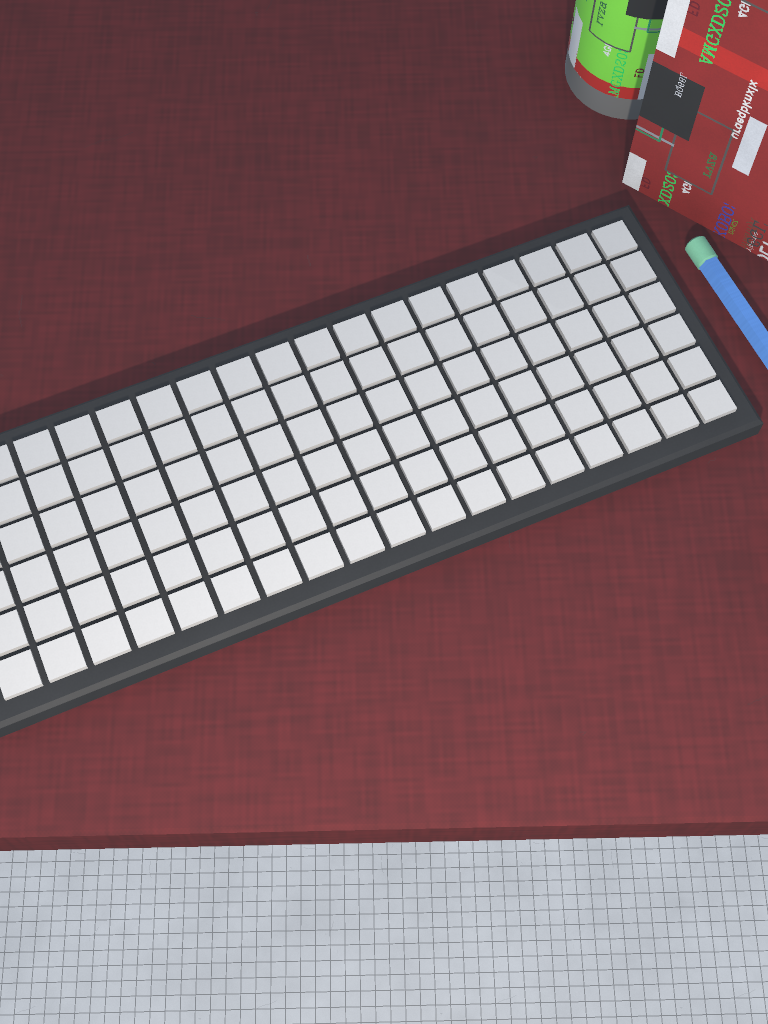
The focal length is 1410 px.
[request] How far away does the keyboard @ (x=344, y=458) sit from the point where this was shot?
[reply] roughly 619 millimeters
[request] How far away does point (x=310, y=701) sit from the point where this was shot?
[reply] roughly 587 millimeters
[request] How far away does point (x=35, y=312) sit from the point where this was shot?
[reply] roughly 666 millimeters
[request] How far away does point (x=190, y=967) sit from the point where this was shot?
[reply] roughly 1182 millimeters
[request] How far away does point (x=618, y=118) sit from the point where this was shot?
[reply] roughly 716 millimeters
